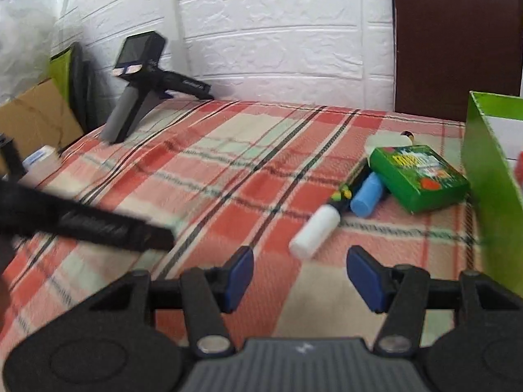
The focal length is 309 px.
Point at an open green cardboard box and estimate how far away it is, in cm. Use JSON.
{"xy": [498, 182], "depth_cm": 15.6}
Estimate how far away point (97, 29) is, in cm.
53.6
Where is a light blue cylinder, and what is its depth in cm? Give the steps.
Location: (365, 200)
Edges: (358, 189), (379, 203)
Apparent span = sqrt((379 - 358)^2 + (203 - 189)^2) = 25 px
Physical span ≈ 1.8 cm
Distance = focal length * physical span / apparent span = 309 * 1.8 / 25 = 22.2 cm
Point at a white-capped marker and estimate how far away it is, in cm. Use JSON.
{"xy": [329, 218], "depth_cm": 20.7}
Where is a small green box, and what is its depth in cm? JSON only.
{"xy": [418, 178], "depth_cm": 20.7}
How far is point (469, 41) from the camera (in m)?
0.306
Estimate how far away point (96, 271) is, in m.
0.191
